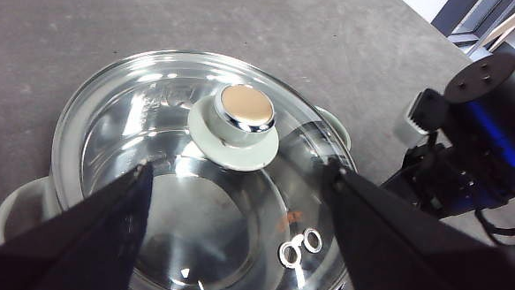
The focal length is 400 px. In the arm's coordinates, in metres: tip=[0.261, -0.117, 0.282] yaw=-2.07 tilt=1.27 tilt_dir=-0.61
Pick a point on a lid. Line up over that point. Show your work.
Lid: pixel (201, 171)
Spot straight below the gripper: below the picture
Error right in the picture ≈ 0.032 m
Error up in the picture ≈ 0.184 m
Picture right, in the arm's axes = (cos(yaw), sin(yaw)) = (cos(-2.07), sin(-2.07)) = (-0.479, -0.878)
Picture up, in the arm's axes = (-sin(yaw), cos(yaw)) = (0.878, -0.479)
Move = error right × picture right + error up × picture up = 0.032 × (-0.479, -0.878) + 0.184 × (0.878, -0.479) = (0.146, -0.116) m
Goal = tip + move = (0.261, -0.117) + (0.146, -0.116) = (0.407, -0.233) m
Distance to move = √(0.146² + (-0.116)²) = 0.186 m
Lined up already (within 0.02 m)? 0.186 ≥ 0.02, so no
